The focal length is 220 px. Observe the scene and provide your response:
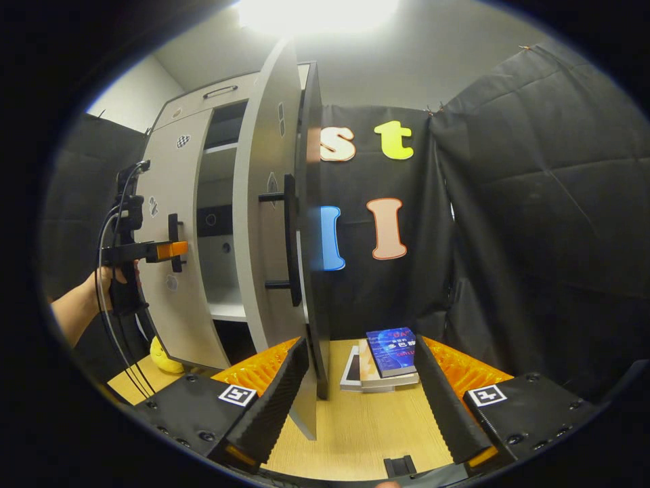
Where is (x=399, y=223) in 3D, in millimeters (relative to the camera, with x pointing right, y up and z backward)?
(344, 111, -970)

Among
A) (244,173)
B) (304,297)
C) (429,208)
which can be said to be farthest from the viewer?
(429,208)

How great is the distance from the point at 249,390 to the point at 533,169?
2.453 ft

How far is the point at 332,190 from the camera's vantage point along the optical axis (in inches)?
38.81

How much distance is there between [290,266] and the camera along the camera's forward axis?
0.705 ft

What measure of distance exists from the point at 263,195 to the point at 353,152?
91.8cm

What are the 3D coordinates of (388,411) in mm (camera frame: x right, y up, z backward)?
(140, -510, -397)

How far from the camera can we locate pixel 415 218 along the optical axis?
0.963 metres

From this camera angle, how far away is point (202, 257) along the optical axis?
75.4 centimetres

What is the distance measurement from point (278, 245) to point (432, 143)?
42.17 inches

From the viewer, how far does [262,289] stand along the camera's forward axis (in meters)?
0.212

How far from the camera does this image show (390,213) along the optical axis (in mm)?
972

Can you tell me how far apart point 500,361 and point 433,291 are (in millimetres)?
512

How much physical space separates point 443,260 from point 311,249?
0.705m

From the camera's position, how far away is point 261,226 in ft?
0.737

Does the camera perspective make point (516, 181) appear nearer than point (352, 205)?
Yes

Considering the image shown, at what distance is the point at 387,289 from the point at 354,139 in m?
0.869

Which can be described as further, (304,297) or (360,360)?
(360,360)

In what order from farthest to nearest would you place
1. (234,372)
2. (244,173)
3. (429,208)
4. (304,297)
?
(429,208) > (304,297) > (244,173) > (234,372)

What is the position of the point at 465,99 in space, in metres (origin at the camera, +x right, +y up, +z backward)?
(0.562, 0.735, -0.592)

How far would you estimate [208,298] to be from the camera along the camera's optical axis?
0.604 meters

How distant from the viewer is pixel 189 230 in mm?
445

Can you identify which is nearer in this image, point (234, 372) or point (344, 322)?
point (234, 372)
